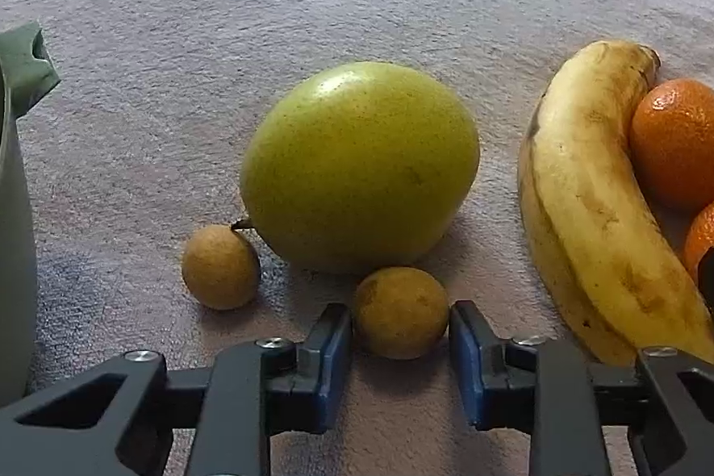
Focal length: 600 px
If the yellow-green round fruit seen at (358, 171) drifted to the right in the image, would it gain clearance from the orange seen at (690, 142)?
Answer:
no
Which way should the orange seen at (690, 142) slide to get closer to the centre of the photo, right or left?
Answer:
left
